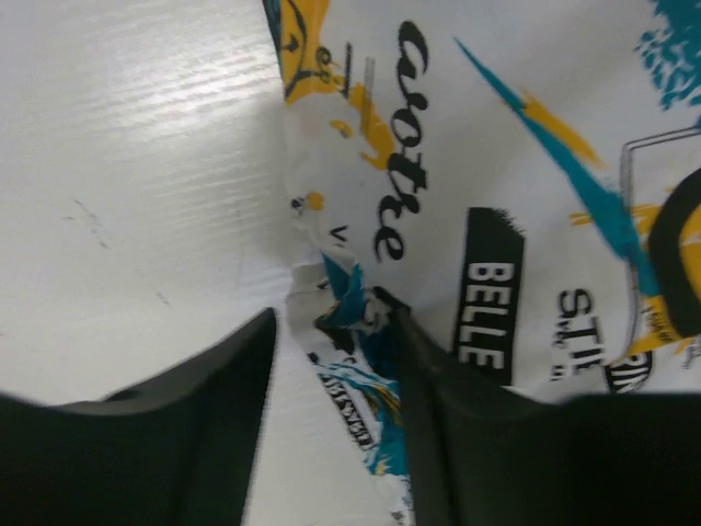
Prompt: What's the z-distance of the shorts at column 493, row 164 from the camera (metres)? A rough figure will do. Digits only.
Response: 0.13

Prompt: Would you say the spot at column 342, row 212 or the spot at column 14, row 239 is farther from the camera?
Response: spot at column 14, row 239

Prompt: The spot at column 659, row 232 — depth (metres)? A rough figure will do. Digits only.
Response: 0.13

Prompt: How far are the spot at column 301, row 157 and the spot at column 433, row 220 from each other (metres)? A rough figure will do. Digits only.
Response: 0.04

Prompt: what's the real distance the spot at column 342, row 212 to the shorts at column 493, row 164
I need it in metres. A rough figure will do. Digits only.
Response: 0.05

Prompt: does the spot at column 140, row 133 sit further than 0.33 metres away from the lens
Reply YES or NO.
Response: NO.

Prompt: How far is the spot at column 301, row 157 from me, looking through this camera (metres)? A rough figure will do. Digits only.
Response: 0.13

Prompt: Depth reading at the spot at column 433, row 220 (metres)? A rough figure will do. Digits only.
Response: 0.13

